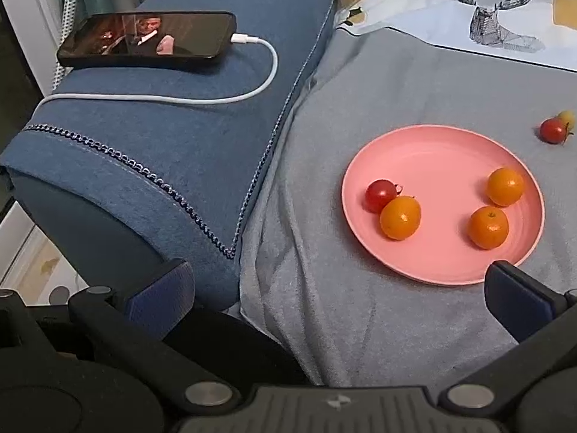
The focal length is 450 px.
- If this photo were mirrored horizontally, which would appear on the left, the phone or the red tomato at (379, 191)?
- the red tomato
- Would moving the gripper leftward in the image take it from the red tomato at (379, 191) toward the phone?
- yes
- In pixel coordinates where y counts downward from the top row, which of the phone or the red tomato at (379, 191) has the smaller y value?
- the phone
